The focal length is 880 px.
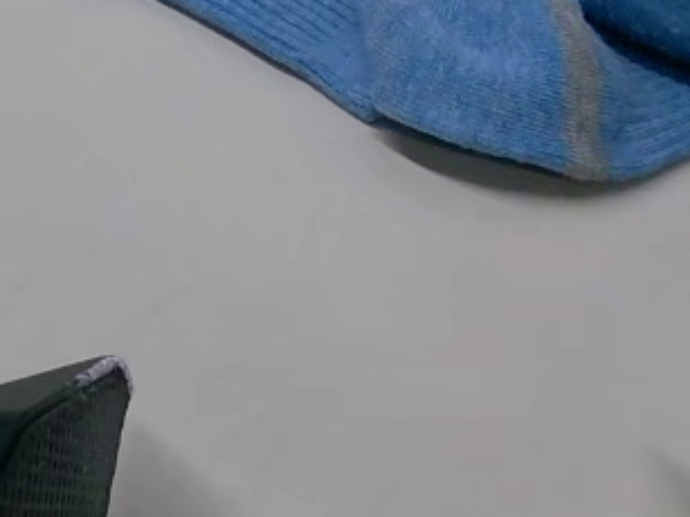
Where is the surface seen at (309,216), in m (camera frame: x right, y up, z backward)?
(-0.006, 0.006, -0.144)

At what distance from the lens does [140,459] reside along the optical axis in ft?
0.353

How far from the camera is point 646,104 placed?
0.176m

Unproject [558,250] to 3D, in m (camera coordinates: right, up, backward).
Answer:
(0.035, 0.001, -0.145)

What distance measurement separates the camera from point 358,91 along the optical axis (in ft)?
0.550

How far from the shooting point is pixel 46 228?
5.26 inches

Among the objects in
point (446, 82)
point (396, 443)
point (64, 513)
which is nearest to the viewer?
point (64, 513)

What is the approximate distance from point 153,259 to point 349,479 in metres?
0.046

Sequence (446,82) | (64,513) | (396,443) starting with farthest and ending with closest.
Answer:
(446,82) → (396,443) → (64,513)

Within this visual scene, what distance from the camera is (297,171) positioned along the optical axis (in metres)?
0.153

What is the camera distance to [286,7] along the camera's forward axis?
18.8 centimetres

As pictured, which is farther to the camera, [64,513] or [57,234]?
[57,234]

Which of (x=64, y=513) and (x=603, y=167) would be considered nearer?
(x=64, y=513)

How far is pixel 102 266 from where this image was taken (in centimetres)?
12.9

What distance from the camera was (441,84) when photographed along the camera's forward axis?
155 mm

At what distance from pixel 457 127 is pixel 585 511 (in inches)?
2.81

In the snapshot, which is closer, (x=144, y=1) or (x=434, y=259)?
(x=434, y=259)

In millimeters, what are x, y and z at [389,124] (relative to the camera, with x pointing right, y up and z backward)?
(9, 25, -167)

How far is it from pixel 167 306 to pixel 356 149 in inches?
2.03

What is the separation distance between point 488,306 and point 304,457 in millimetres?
39

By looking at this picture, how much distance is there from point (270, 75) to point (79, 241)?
60 mm

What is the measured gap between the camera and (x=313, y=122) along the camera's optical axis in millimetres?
165
